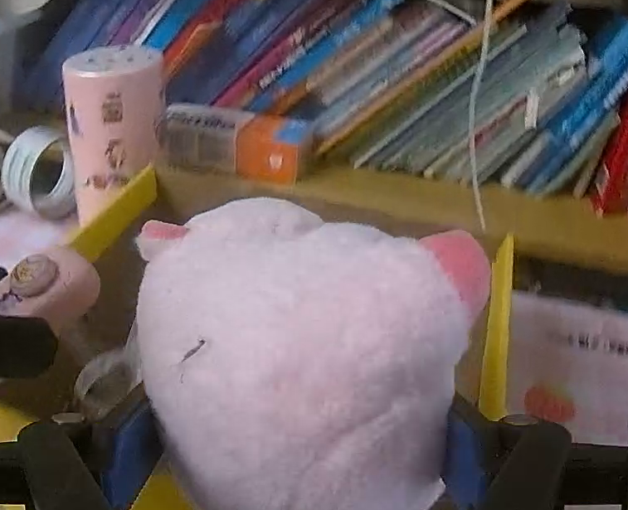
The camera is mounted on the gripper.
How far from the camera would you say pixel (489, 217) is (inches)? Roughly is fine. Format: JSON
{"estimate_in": 21}

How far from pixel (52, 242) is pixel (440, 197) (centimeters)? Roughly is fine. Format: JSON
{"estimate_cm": 36}

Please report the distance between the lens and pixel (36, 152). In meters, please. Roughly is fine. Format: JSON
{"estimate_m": 0.52}

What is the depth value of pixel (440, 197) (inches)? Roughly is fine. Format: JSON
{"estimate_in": 22}

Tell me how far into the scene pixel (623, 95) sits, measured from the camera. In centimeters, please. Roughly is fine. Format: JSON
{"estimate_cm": 50}

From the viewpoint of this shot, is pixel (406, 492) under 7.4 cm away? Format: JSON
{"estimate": false}

